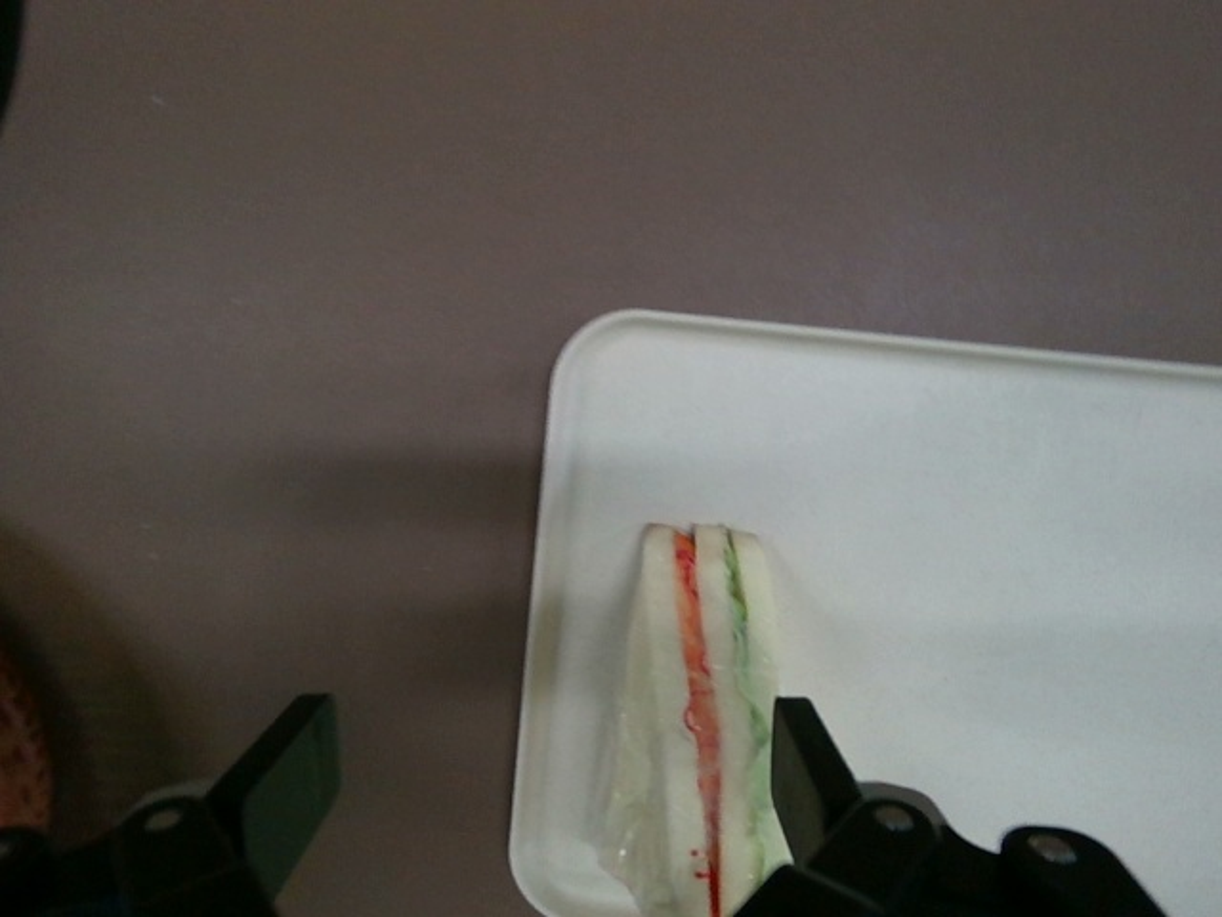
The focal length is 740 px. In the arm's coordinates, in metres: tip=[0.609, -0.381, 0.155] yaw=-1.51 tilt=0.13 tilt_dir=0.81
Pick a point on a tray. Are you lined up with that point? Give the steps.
Tray: at (986, 524)
Going straight down, the gripper lands at: (617, 566)
Gap right in the image ≈ 0.150 m
Gap up in the image ≈ 0.018 m
Image right, in the arm's axes = (cos(yaw), sin(yaw)) = (cos(-1.51), sin(-1.51)) = (0.061, -0.998)
Image up, in the arm's axes = (-sin(yaw), cos(yaw)) = (0.998, 0.061)
Move = gap right * image right + gap up * image up = 0.150 * (0.061, -0.998) + 0.018 * (0.998, 0.061) = (0.027, -0.149) m
Goal = tip + move = (0.609, -0.381) + (0.027, -0.149) = (0.636, -0.530) m
Distance to move = sqrt(0.027^2 + (-0.149)^2) = 0.151 m
Lined up (within 0.02 m)? 0.151 >= 0.02, so no
